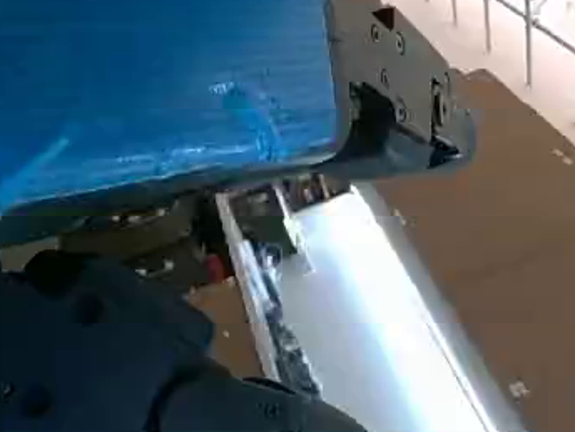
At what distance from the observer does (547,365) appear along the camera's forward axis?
1995 millimetres

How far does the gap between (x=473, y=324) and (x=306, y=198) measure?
4.704 ft

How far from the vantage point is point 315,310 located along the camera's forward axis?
111.35 inches

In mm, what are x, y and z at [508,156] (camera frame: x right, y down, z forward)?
(967, -259, 2816)

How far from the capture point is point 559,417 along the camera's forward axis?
1.851 m

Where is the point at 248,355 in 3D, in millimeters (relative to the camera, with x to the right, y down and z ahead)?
(-142, 516, 2409)

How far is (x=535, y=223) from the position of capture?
8.095 ft

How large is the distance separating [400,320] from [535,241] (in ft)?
2.040

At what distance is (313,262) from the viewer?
3070 mm

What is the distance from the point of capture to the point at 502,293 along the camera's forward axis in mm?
2269

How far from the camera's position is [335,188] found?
345.1 centimetres

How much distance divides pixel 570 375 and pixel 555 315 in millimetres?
247

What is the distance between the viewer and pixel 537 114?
9.767ft

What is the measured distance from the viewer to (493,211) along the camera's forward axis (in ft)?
8.484

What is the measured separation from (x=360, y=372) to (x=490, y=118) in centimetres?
138.4

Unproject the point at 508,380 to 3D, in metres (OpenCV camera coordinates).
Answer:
(0.705, 0.523, 1.999)
